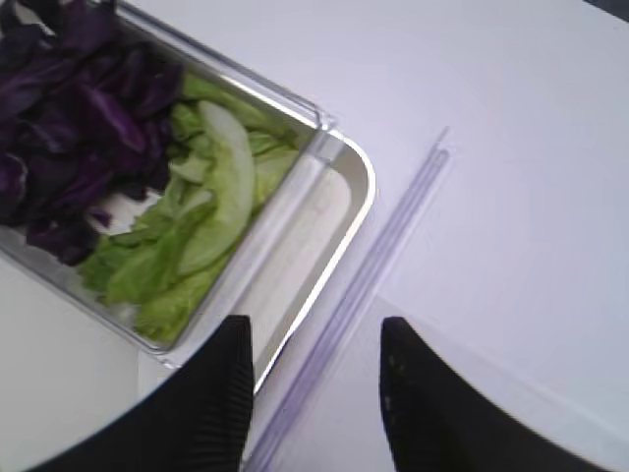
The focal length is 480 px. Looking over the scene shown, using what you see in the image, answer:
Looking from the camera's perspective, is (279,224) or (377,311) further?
(377,311)

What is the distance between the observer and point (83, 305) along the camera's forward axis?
0.212 meters

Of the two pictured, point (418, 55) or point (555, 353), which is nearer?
point (555, 353)

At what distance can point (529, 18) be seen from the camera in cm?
30.6

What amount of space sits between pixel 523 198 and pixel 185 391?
243 mm

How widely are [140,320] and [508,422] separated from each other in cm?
18.6

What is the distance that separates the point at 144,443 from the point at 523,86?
294 mm

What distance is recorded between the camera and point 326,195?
0.274 metres

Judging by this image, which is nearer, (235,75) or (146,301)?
(146,301)

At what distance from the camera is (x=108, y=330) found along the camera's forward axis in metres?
0.256

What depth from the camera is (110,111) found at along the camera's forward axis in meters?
0.253

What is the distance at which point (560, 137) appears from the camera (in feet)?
0.936

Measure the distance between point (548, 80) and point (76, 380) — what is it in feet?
1.041

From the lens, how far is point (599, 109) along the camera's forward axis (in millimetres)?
290

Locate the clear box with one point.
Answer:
(295, 211)

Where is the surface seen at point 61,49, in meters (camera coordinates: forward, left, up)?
(0.258, 0.136, 0.091)

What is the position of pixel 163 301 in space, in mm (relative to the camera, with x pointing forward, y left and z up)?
(231, 74, -38)

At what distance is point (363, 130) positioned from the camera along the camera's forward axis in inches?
11.27
